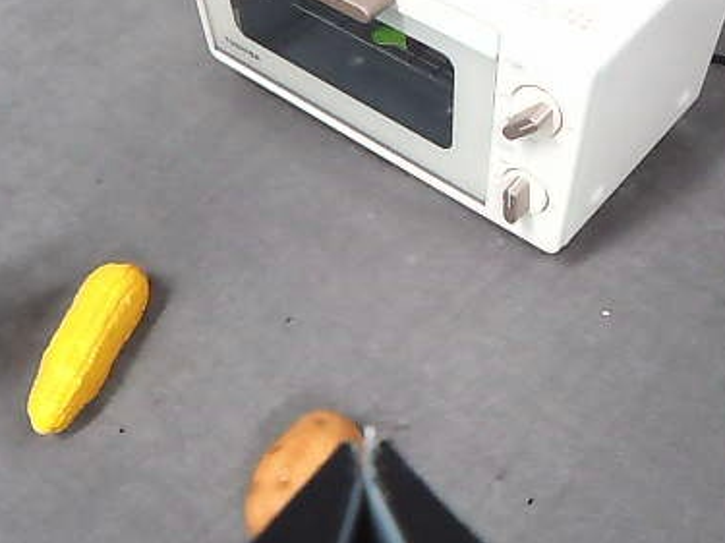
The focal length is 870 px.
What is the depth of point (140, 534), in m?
0.556
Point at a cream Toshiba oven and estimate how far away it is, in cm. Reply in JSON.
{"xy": [495, 8], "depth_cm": 51.5}
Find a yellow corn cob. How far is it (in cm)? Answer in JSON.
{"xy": [101, 321], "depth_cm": 60.1}
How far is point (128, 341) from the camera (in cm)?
63.4
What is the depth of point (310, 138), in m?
0.737
